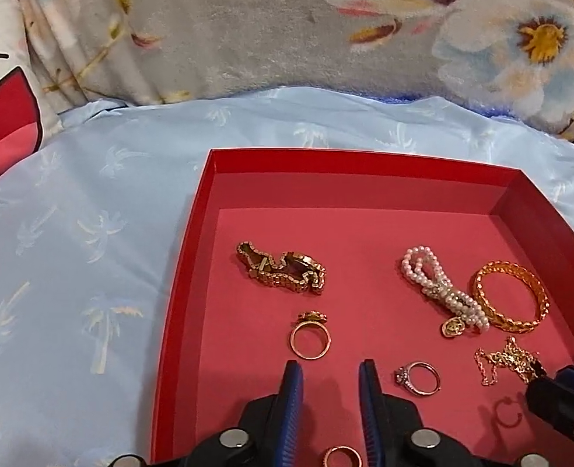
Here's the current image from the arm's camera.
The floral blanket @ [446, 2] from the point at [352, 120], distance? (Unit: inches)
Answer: 6.9 inches or so.
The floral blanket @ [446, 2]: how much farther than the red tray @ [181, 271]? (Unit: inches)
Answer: The floral blanket @ [446, 2] is 5.8 inches farther back.
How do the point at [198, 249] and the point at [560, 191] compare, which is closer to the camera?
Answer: It looks like the point at [198, 249] is nearer.
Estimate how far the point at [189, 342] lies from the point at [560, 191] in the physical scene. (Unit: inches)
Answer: It comes to 14.1 inches.
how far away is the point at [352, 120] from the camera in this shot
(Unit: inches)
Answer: Approximately 13.1 inches.
